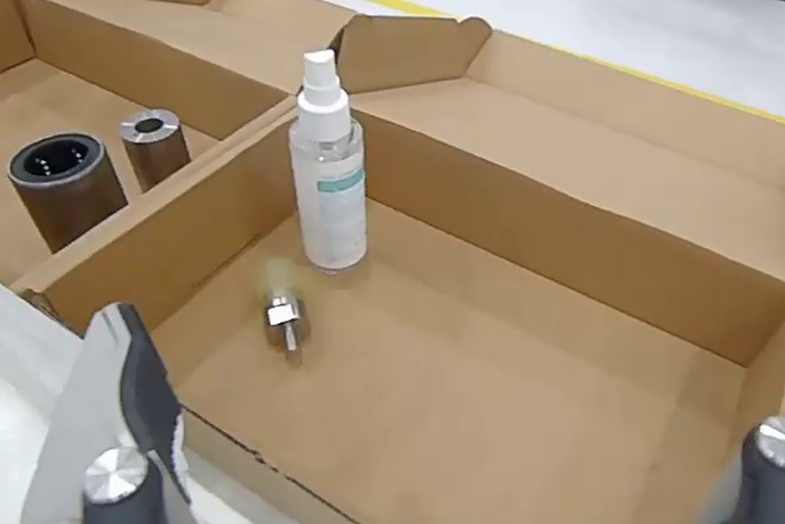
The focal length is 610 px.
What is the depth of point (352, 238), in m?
0.373
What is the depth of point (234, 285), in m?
0.379
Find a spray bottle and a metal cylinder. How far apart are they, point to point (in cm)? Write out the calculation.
Spray bottle: at (327, 141), depth ≈ 32.3 cm
Metal cylinder: at (67, 183), depth ≈ 33.1 cm
Difference in the image plane ≈ 14.6 cm
Depth difference = 33.1 - 32.3 = 0.8 cm
Distance = √(difference in the image plane² + depth difference²) = √(14.6² + 0.8²) = 14.6 cm
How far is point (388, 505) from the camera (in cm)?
29.2
